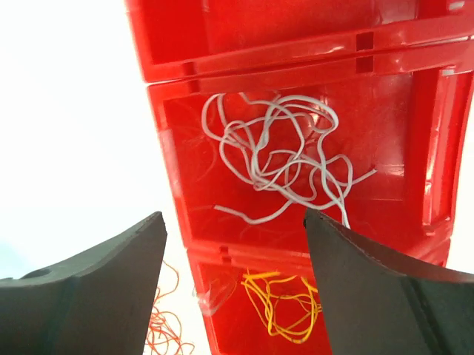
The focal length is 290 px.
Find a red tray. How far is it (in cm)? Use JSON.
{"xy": [187, 38], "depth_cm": 19.5}
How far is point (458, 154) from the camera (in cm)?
16.2
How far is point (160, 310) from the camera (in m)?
0.40
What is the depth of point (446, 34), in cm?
12.6
